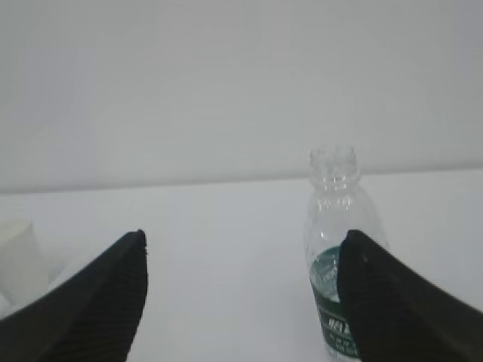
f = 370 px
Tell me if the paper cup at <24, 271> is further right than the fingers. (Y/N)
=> N
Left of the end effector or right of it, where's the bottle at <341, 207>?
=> Right.
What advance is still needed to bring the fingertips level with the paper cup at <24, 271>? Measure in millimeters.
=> 255 mm from the fingertips.
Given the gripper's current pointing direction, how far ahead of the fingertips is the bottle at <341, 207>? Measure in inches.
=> 4.7 in along the approach axis.
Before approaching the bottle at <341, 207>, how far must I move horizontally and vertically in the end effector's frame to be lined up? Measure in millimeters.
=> Move 72 mm to the right and 57 mm down.
